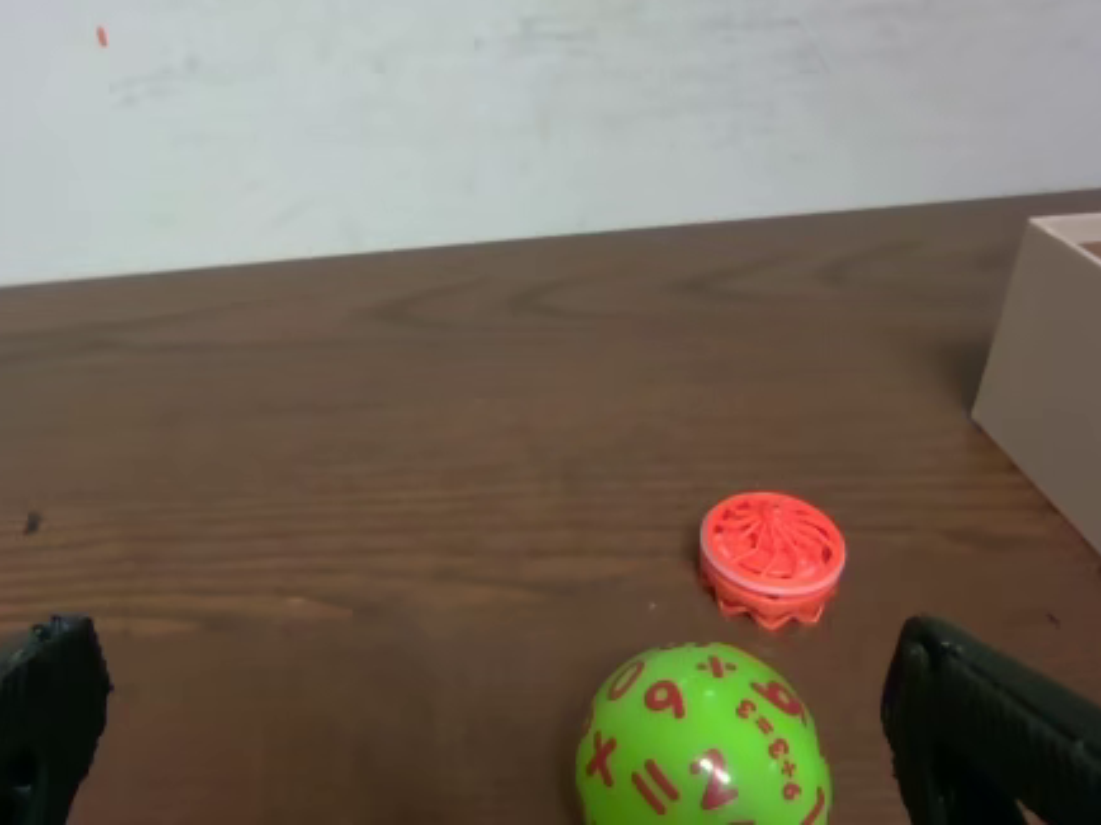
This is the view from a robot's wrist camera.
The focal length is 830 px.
1. The orange disc at (775,557) — depth? Use inches. Leave out the unit.
11.8
2. Distance, the orange disc at (775,557) to the green number ball at (703,737)? Use inches. Leave out the unit.
4.6
3. 1 inch: is the orange disc at (775,557) wider than that? Answer yes or no.
Yes
